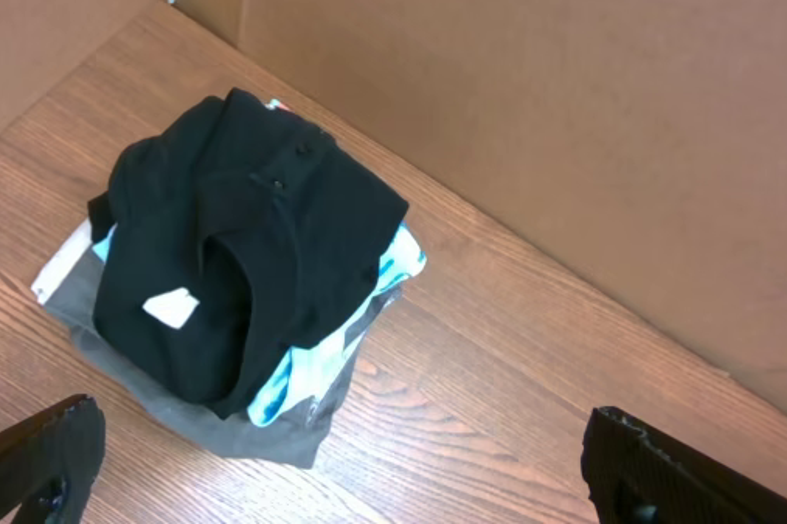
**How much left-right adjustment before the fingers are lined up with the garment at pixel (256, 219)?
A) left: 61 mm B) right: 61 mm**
A)

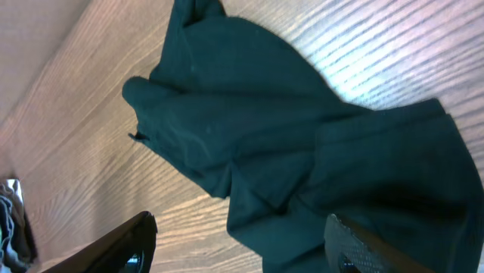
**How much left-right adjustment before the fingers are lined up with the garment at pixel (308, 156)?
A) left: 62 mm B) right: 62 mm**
B)

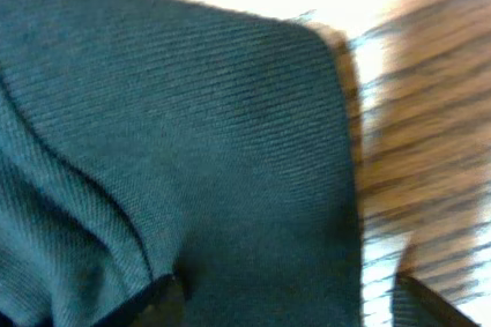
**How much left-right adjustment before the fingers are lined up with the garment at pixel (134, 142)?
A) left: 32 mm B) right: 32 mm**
A)

